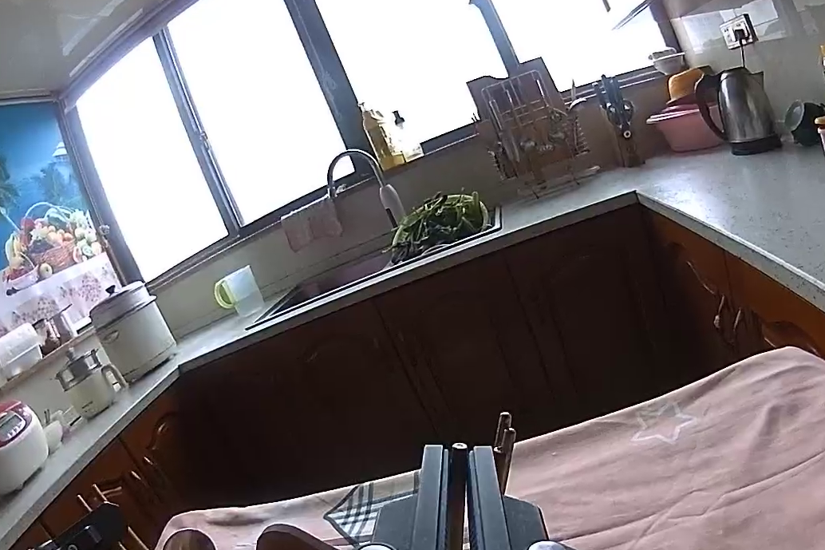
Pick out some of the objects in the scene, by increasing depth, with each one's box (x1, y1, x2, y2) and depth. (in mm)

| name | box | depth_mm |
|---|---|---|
| stainless steel electric kettle | [696, 67, 781, 155] | 973 |
| green leafy vegetable | [392, 192, 490, 263] | 1376 |
| white red rice cooker | [90, 282, 176, 382] | 1422 |

